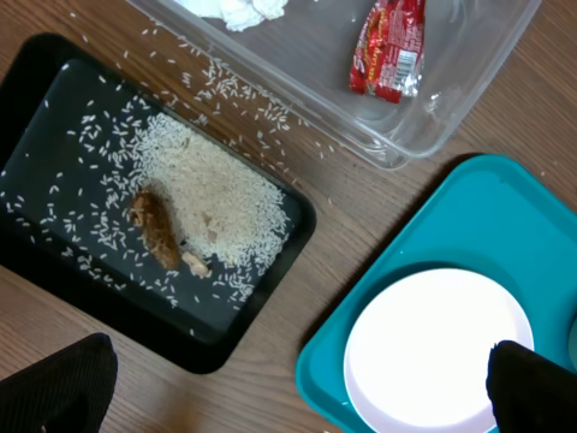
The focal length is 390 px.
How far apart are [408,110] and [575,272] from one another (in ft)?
0.78

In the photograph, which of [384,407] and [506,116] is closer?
[506,116]

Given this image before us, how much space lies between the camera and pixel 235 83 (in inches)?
13.80

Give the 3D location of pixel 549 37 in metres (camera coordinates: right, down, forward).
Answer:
(0.242, -0.165, 0.349)

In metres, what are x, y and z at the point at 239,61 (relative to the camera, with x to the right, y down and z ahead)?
(-0.043, -0.136, 0.346)

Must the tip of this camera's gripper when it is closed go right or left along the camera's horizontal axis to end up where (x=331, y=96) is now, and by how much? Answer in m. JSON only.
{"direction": "right", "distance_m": 0.036}

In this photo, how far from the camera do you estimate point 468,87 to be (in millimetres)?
355

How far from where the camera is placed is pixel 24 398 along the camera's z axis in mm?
67

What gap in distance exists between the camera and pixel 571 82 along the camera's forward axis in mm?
355

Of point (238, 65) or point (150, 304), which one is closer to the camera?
point (238, 65)

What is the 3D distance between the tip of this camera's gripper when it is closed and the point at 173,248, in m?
0.28

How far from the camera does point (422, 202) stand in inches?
14.56

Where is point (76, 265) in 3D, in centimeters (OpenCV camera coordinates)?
(-19.7, 4.5, 37.0)

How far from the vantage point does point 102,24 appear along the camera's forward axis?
0.34 meters

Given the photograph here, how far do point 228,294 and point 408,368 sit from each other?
195 millimetres

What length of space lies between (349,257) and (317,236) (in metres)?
0.04

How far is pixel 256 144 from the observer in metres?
0.36

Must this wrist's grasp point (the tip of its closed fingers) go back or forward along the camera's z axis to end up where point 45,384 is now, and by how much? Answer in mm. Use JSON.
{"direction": "back", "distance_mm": 23}

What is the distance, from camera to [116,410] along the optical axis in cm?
39.3

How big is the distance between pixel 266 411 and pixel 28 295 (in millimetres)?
256

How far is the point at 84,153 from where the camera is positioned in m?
0.35

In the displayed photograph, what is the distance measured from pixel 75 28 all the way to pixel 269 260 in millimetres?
265

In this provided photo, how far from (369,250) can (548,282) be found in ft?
0.61

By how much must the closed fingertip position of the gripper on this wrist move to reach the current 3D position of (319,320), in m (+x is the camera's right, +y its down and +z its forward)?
(0.028, 0.069, 0.289)
